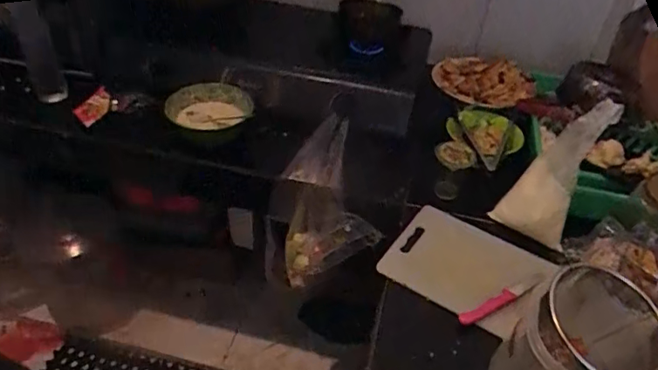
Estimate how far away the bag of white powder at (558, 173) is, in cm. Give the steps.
Edges: (607, 98), (542, 243)
Actual size ≈ 26.8 cm
Size in pixels = √((607 − 542)² + (243 − 98)²) = 159 px
Focal length ≈ 530 px
Depth = focal length × actual size ÷ size in pixels = 530 × 26.8 ÷ 159 = 89.3 cm
